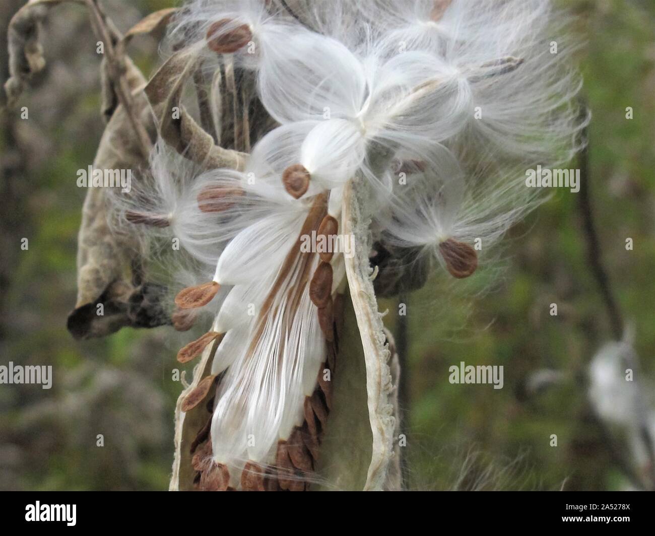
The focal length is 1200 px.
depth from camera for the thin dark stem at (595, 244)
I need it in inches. 11.9
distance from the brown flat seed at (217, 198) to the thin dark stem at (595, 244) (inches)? 5.1
